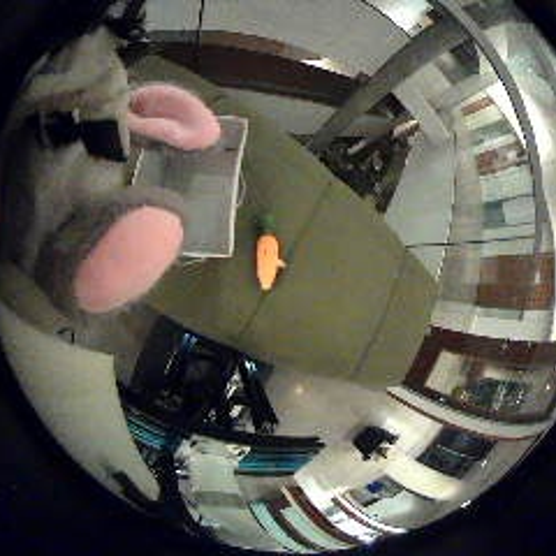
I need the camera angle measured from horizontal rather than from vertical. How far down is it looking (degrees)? 71°
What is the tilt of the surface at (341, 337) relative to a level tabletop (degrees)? 0°
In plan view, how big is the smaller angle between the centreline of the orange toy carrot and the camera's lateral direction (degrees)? 87°
